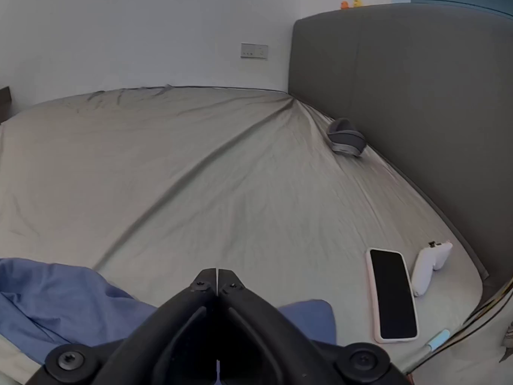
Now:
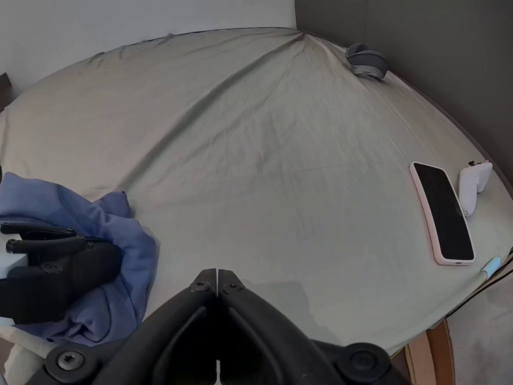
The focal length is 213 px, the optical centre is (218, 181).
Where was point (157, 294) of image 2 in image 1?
hidden
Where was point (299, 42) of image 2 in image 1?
[287, 111]
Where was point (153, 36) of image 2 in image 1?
[152, 84]
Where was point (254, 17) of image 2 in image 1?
[249, 78]
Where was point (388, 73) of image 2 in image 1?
[366, 149]
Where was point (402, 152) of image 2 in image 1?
[361, 238]
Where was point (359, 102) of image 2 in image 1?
[331, 185]
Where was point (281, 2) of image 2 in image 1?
[276, 66]
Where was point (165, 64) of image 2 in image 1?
[158, 123]
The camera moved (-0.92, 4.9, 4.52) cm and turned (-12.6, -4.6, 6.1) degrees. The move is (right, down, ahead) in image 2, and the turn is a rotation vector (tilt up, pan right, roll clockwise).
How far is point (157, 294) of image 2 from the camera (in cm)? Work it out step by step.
Match in image 1: hidden, so can't triangulate
Depth ≈ 16.6 cm
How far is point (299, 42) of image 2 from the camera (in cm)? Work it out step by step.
Match in image 1: (287, 111)
Lens distortion: too large to triangulate
Depth ≈ 71.1 cm
